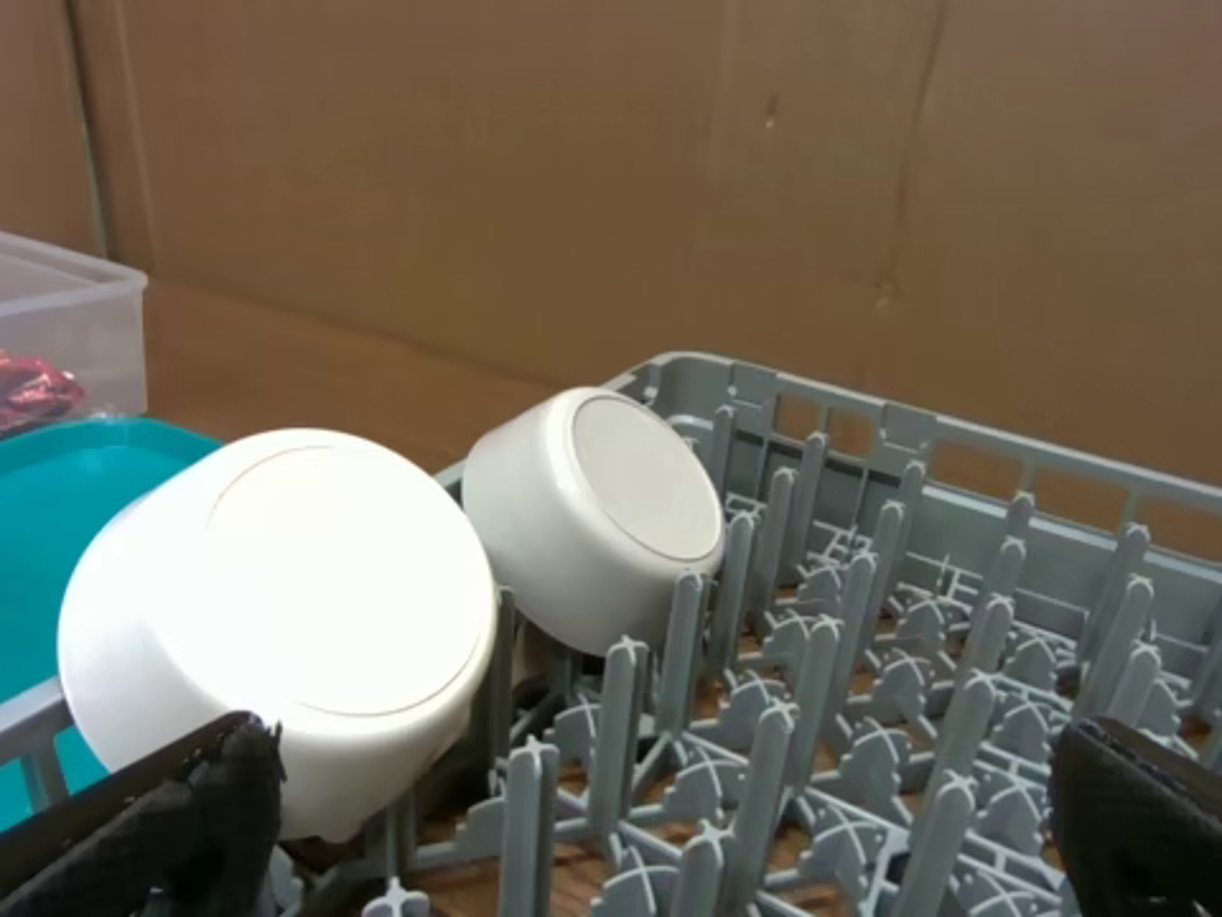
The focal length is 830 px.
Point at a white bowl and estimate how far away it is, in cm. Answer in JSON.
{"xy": [283, 589], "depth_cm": 22.2}
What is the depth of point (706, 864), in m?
0.18
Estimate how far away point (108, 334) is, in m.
0.51
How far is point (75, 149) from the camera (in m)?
0.87
